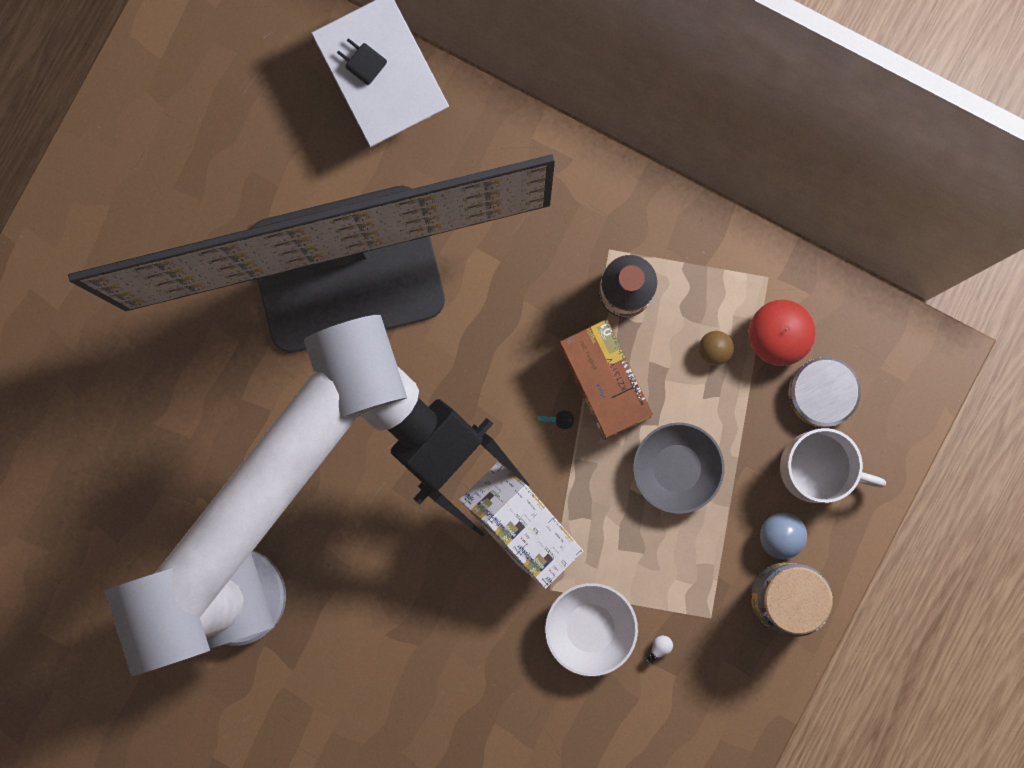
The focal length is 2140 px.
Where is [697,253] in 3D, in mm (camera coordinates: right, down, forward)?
(230, -162, 2657)

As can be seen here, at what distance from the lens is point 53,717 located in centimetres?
262.2

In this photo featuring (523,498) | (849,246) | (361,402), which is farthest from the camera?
(849,246)

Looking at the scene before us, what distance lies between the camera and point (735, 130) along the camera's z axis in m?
3.06

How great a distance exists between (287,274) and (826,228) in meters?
1.09

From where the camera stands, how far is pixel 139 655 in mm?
2287

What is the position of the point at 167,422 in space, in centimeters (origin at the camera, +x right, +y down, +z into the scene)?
(-42.5, 4.7, 264.5)

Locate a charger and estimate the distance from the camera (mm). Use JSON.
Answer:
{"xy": [364, 62], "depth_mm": 2571}

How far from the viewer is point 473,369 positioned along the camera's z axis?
8.688ft

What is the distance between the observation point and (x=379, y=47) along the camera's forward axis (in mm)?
2591

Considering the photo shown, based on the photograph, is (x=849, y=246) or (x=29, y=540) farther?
(x=849, y=246)

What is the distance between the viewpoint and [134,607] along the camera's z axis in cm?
228.5

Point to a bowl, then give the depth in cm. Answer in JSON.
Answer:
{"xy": [591, 629], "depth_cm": 262.3}

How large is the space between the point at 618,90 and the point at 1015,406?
2.899 ft

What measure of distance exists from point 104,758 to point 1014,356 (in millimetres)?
1688

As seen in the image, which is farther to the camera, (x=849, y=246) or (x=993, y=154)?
(x=849, y=246)

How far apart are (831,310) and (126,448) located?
0.89 m

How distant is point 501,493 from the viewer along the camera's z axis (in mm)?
2501

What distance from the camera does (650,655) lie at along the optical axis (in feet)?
8.56
